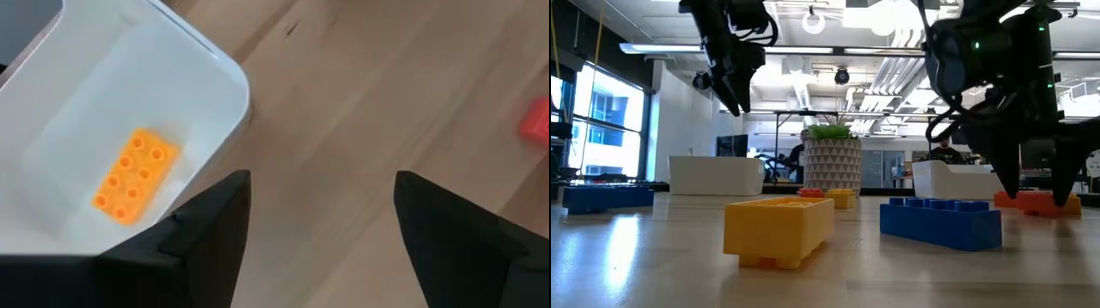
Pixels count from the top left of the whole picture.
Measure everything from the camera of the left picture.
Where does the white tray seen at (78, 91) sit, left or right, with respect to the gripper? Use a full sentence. With respect to the fingers, the white tray seen at (78, 91) is located on the left.
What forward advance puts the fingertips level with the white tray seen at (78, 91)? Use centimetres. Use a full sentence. For the fingertips to be even with the white tray seen at (78, 91), the arm must advance 16.9 centimeters.
